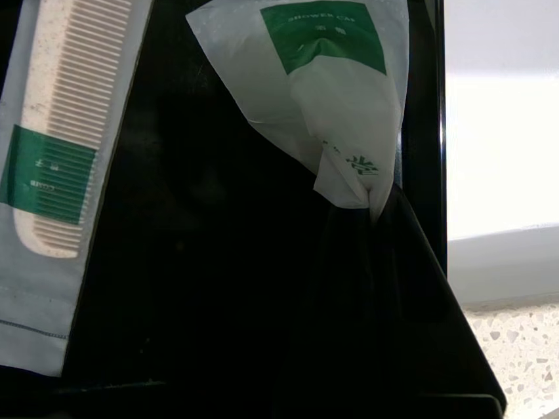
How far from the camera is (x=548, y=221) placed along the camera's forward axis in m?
0.285

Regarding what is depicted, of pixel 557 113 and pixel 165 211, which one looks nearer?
pixel 165 211

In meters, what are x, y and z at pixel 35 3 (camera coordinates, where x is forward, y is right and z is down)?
(0.151, -0.080, -0.069)

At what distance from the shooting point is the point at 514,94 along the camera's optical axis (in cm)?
29.5

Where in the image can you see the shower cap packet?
(319, 82)

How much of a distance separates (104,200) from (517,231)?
0.867ft

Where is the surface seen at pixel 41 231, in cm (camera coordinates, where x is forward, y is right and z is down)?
(16.4, -8.5, 0.8)

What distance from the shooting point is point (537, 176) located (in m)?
0.291

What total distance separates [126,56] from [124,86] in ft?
0.034

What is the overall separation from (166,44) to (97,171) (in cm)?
5.2

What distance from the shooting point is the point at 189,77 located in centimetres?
15.7

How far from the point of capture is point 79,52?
0.504ft

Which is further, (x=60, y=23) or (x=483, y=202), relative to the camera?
(x=483, y=202)

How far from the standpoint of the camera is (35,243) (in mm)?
165

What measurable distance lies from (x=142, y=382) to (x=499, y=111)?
0.286 m

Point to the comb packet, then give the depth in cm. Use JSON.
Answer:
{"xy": [49, 161], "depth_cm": 15.9}

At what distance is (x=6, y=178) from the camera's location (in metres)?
0.161

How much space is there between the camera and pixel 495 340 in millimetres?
172
